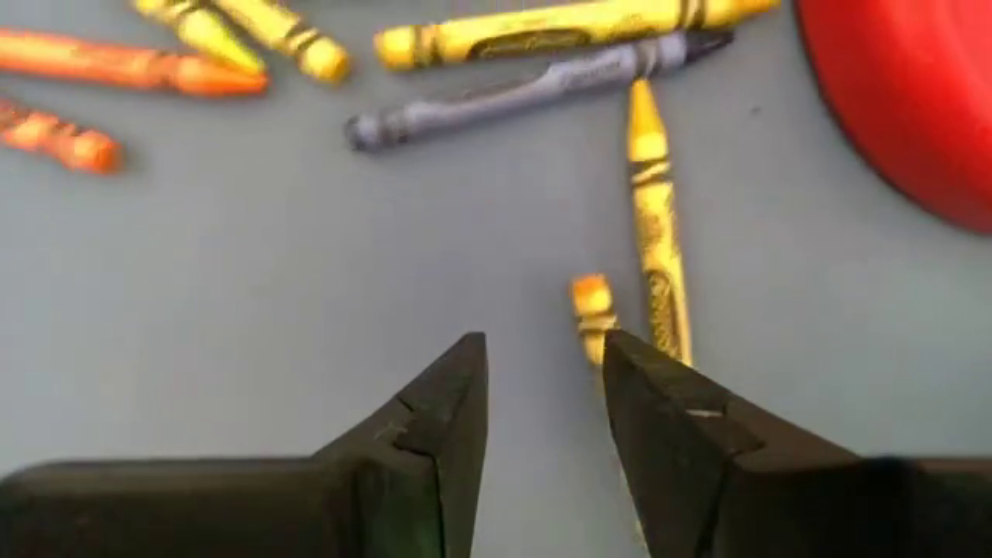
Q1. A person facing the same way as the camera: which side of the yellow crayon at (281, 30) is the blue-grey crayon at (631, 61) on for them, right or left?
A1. Right.

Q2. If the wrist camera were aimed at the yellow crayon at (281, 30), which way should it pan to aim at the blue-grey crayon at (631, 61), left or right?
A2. Right.

